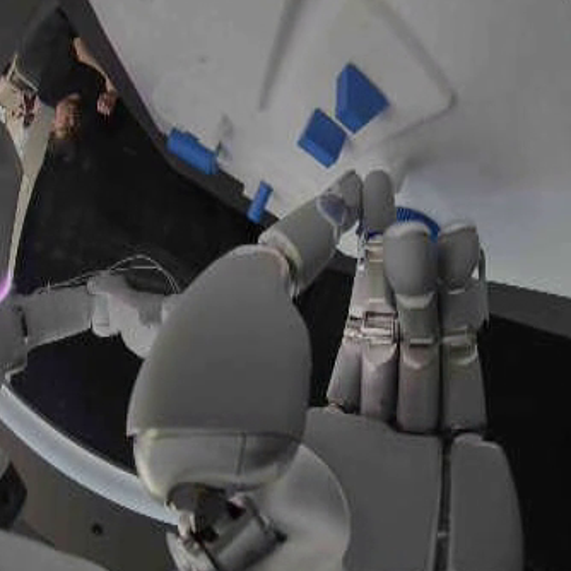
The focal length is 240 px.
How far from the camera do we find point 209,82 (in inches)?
5.57

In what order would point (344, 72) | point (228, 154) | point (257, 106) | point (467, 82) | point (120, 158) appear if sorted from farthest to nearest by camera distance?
point (120, 158) → point (228, 154) → point (257, 106) → point (344, 72) → point (467, 82)

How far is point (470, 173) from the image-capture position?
0.089 meters

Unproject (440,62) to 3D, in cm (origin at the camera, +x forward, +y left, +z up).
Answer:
(5.6, -5.3, 6.5)

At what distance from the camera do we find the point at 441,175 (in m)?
0.105

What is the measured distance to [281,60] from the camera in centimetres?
10.0

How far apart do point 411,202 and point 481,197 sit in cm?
5.6

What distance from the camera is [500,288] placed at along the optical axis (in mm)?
161

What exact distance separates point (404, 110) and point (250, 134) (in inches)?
5.92

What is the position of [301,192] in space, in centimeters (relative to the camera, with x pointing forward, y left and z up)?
(24.0, -1.6, 8.0)

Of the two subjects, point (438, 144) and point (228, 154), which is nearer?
point (438, 144)

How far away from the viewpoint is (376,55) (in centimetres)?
6.5

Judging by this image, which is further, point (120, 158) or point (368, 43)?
point (120, 158)

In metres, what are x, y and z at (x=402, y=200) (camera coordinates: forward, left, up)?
(0.155, -0.087, 0.051)

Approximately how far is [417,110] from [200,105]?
0.583 feet

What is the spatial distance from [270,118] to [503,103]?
0.146 m

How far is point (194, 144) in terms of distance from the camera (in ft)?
0.802

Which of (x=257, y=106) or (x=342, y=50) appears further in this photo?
(x=257, y=106)

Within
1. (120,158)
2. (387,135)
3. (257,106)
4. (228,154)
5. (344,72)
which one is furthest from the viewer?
(120,158)

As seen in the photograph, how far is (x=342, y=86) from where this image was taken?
78mm

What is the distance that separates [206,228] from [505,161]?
1.591 metres

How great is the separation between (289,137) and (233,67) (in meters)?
0.060

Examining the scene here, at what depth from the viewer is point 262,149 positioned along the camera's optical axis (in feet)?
0.687
